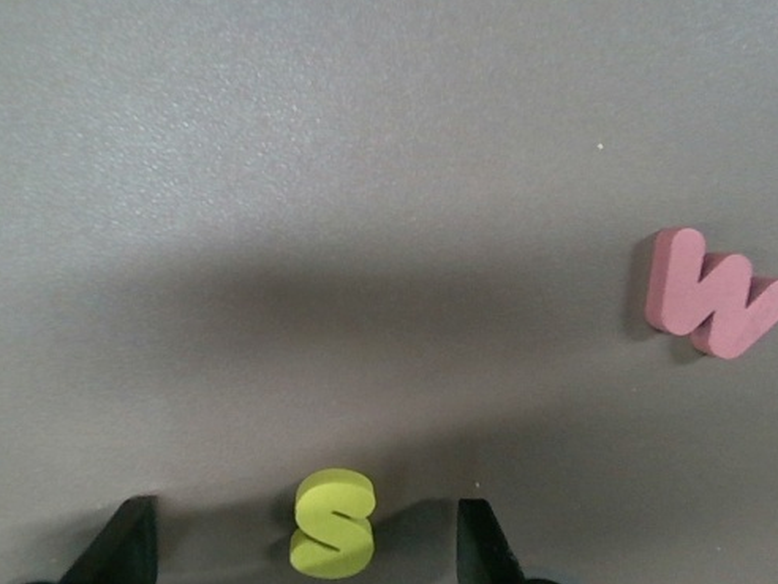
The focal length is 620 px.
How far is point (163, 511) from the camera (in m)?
0.150
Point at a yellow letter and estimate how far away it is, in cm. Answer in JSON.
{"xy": [334, 502], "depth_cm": 14.6}
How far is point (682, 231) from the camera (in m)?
0.148
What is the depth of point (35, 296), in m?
0.143
